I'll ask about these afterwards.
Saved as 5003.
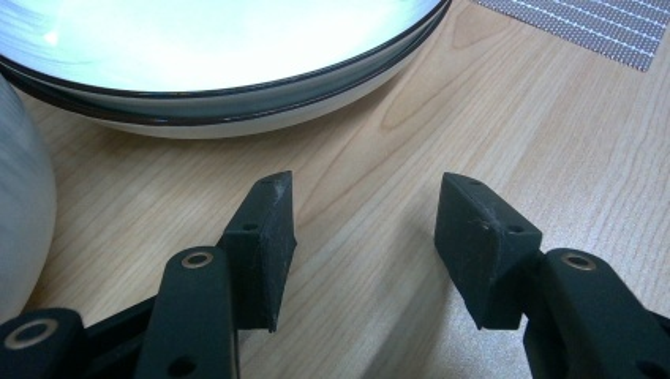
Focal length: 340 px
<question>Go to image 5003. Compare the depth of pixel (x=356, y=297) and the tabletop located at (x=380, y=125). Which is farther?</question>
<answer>the tabletop located at (x=380, y=125)</answer>
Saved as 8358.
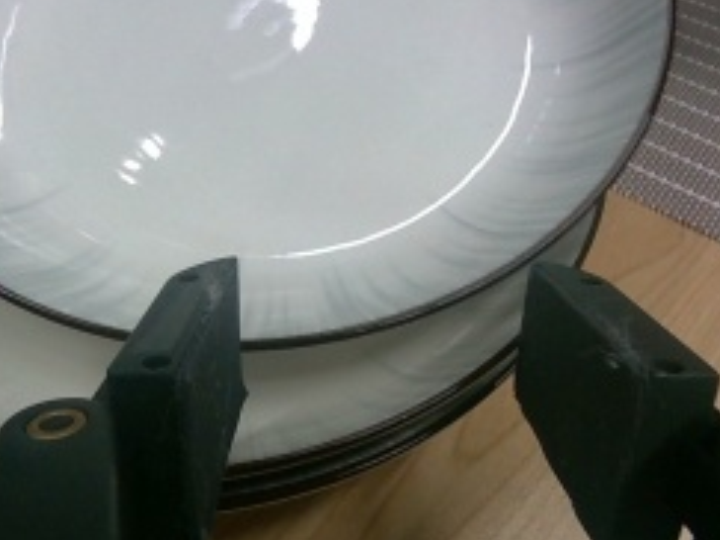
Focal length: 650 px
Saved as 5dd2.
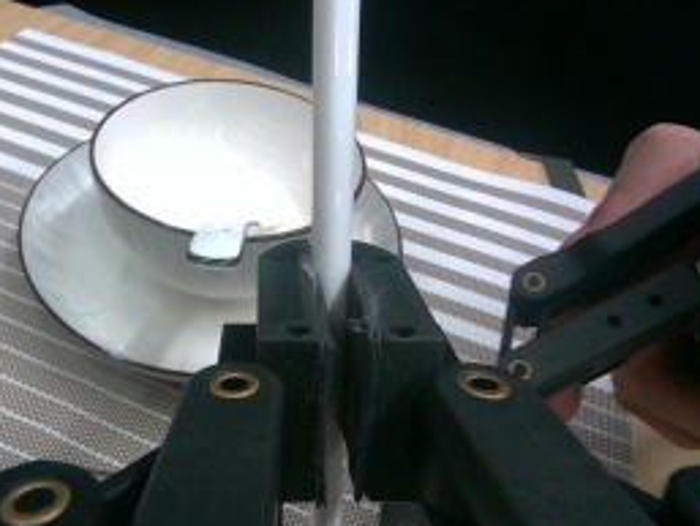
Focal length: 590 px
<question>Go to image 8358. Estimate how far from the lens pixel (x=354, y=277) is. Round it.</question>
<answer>approx. 14 cm</answer>
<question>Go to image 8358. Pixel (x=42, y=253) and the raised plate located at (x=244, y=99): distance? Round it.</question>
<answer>approx. 7 cm</answer>
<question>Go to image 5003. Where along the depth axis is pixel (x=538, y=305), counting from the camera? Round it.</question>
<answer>approx. 7 cm</answer>
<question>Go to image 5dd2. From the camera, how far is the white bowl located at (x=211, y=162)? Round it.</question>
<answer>approx. 29 cm</answer>
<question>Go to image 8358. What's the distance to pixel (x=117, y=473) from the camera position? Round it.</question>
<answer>approx. 6 cm</answer>
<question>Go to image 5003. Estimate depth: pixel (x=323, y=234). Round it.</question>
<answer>approx. 11 cm</answer>
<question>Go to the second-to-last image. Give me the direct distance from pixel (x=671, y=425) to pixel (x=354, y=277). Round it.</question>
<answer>approx. 8 cm</answer>
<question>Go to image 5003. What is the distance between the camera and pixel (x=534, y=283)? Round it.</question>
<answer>approx. 7 cm</answer>
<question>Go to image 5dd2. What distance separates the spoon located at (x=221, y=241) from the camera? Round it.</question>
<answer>approx. 19 cm</answer>
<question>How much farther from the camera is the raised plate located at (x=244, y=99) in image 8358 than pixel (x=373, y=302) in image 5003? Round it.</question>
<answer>7 cm</answer>
